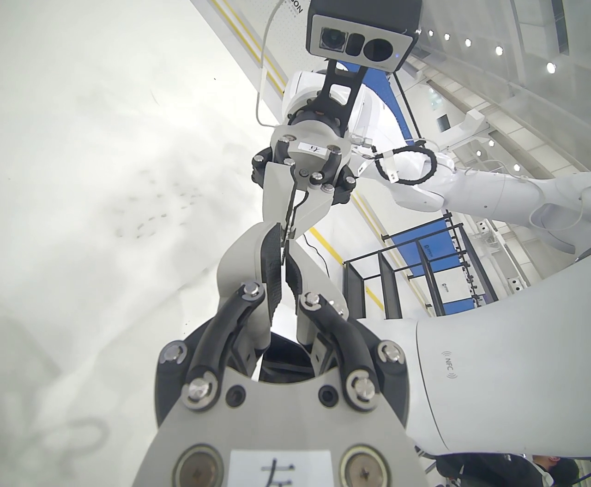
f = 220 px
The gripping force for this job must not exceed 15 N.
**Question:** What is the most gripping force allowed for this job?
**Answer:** 15 N

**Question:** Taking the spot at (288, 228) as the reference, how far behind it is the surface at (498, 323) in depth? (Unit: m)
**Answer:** 0.170

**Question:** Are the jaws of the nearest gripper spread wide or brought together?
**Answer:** Nearly closed, tips close together

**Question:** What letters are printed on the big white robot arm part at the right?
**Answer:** NFC

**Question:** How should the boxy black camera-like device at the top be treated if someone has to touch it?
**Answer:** Hold it by its casing and avoid touching the lenses on its front.

